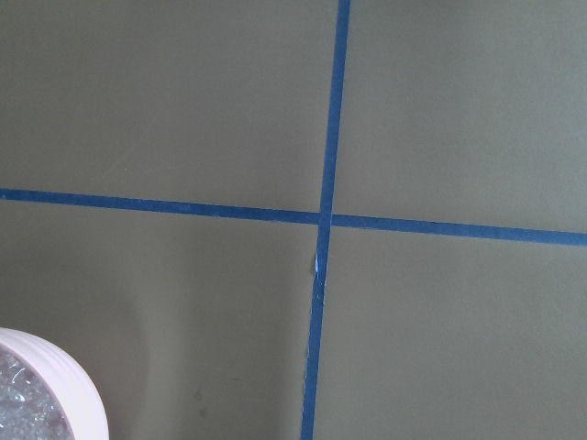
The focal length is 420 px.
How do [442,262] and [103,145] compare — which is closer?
[442,262]

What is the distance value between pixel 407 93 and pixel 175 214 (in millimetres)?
223

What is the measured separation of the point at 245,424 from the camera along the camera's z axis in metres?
0.35

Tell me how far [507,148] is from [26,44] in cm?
43.6

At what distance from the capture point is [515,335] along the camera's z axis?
34.0 cm

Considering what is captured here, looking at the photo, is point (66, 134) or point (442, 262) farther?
point (66, 134)

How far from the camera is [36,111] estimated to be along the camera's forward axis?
1.262 feet

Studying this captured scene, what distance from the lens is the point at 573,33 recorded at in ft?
1.14

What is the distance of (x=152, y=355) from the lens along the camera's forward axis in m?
0.36

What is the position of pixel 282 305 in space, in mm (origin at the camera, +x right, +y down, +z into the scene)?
(-10, 73, 357)

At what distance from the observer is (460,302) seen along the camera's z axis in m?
0.34

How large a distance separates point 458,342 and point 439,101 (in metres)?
0.20

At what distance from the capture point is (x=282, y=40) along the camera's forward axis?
0.37 meters

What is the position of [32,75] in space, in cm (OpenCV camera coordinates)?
(-24.0, -13.1, 38.7)

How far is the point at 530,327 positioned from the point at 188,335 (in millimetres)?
281

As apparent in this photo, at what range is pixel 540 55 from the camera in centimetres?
34.8

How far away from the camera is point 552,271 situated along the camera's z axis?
340 mm

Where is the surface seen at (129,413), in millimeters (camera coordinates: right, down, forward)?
(-141, 167, 362)

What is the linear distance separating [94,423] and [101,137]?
0.763 feet

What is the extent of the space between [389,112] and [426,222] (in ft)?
0.32
